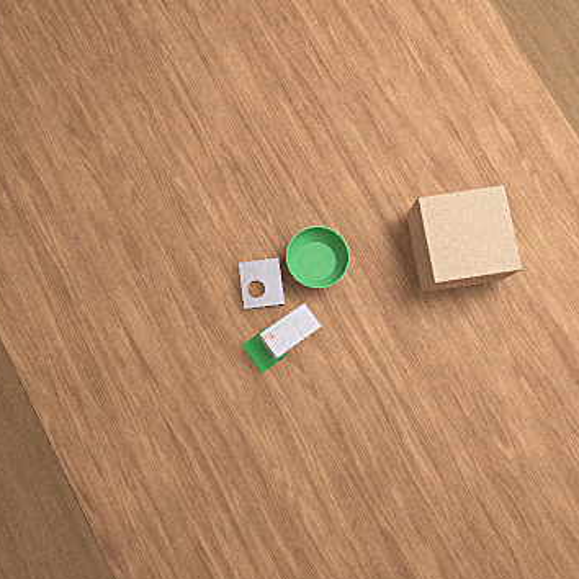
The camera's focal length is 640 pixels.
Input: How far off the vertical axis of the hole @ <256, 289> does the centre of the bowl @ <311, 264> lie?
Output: Approx. 10 cm.
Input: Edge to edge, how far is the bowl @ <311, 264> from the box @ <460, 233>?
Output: Approx. 10 cm.
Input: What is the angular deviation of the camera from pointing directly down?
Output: Approx. 11°.
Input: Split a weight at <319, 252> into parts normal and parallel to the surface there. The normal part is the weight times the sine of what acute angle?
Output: Approx. 89°.
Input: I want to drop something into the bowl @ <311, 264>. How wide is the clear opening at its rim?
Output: Approx. 8 cm.
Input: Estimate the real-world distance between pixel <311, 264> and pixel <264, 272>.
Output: Approx. 7 cm.
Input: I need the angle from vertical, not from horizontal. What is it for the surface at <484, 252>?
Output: Approx. 90°.
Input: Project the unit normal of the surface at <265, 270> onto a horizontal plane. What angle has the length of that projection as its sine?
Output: Approx. 0°.
